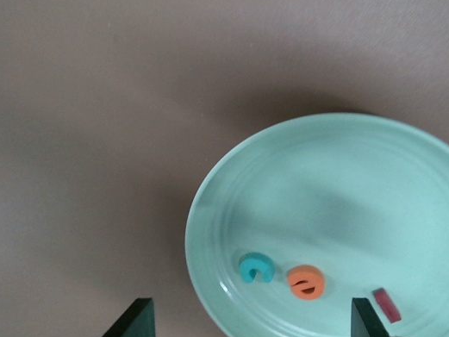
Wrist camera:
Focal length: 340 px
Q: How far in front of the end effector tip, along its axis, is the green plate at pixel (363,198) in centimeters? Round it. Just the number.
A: 5
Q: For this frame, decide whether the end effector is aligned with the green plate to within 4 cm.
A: Nope.
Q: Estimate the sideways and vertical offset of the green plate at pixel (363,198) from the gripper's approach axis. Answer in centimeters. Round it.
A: 7 to the right, 5 up
